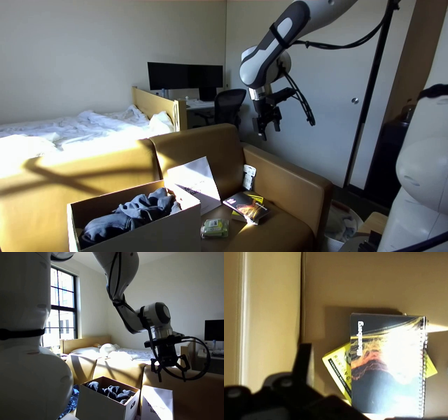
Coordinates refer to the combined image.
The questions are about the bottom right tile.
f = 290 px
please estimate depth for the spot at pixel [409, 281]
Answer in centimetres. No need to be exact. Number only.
63

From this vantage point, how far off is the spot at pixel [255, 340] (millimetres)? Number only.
522

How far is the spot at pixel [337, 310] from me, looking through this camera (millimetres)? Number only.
688

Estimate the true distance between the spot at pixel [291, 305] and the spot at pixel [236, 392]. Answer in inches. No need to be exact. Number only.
22

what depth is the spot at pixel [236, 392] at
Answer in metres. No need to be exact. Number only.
0.11

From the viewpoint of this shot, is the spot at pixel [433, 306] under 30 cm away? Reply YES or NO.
NO.

